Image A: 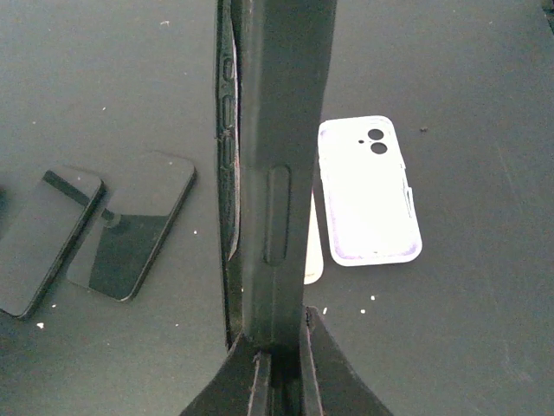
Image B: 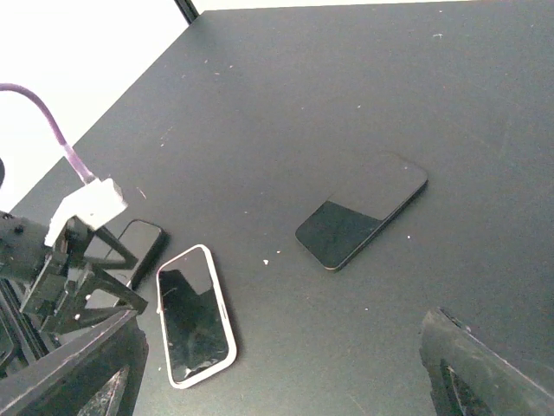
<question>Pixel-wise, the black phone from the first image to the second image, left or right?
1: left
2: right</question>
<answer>2</answer>
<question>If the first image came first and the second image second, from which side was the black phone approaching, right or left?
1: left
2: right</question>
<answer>1</answer>
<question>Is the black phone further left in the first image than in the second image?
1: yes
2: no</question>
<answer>1</answer>
